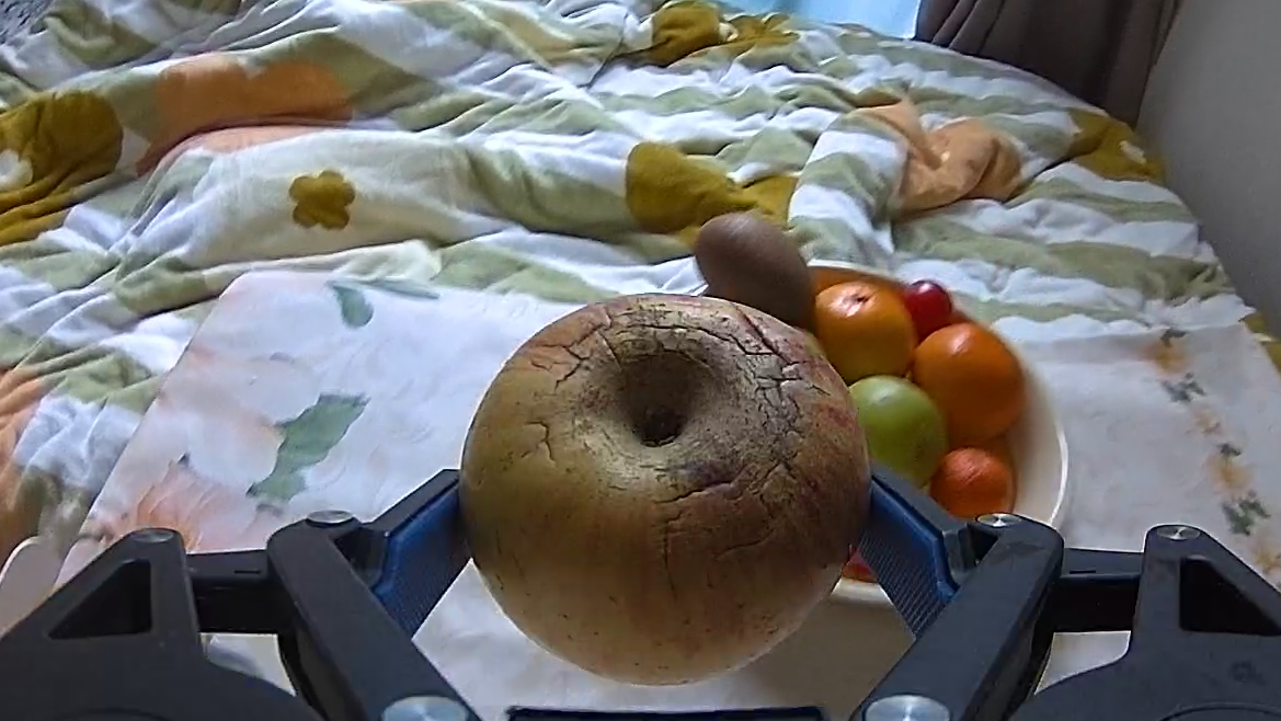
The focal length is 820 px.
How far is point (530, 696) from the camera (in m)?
0.26
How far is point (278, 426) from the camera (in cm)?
33.8
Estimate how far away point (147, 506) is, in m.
0.29
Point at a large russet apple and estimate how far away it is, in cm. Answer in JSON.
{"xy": [664, 485], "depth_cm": 11.6}
